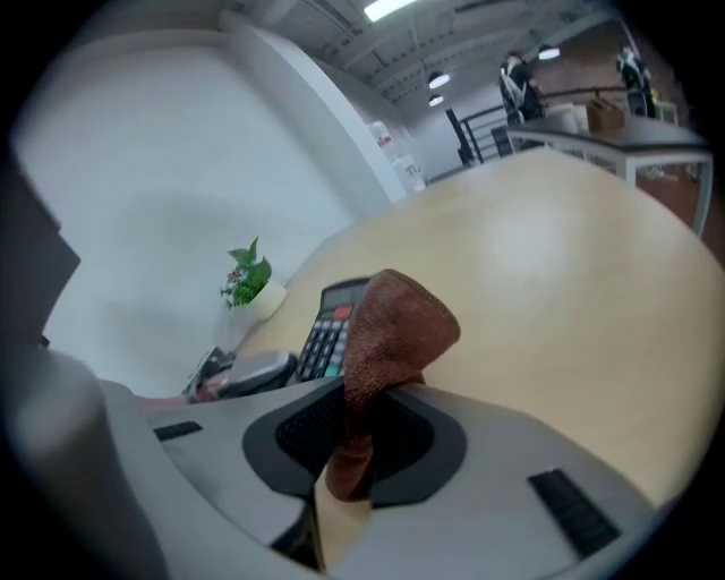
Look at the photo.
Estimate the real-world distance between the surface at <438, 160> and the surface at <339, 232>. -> 528.2 cm
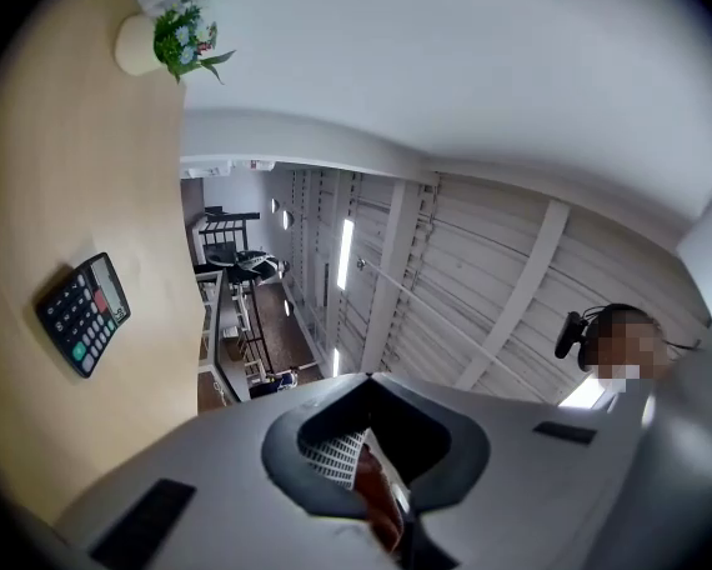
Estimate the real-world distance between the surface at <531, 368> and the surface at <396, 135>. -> 253.7 cm
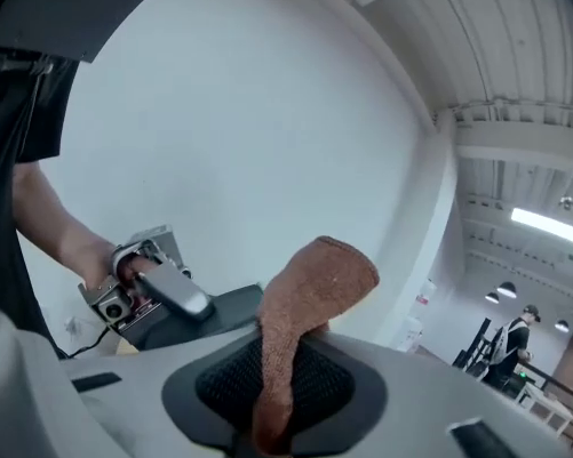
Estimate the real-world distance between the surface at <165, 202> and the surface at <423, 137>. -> 216.8 cm
